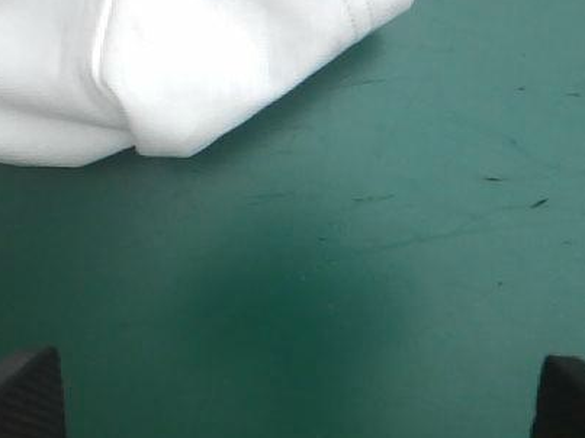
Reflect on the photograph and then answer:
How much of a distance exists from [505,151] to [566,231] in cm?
3.7

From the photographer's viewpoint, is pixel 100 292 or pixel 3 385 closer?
pixel 3 385

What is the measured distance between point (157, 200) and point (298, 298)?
6.2cm

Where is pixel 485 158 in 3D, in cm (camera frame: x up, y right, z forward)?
(2.2, 7.1, 26.3)

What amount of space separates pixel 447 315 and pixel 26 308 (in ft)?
0.498

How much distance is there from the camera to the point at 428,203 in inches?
10.33

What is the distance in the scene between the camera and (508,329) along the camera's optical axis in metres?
0.262

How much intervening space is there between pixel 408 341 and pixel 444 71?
0.327 ft

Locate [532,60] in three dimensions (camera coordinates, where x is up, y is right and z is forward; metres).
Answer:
(0.058, 0.088, 0.264)

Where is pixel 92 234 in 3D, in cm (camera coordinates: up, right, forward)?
(-0.5, -7.2, 25.9)

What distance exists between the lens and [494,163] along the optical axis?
0.863 ft

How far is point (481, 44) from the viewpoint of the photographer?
264mm

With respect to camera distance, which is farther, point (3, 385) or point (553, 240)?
point (553, 240)

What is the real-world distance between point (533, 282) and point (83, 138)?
0.170 m

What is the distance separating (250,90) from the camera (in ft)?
0.820

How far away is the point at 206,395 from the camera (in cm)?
25.9

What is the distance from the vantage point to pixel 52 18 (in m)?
0.253

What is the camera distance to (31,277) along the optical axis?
0.259 m

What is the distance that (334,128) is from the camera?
262 millimetres
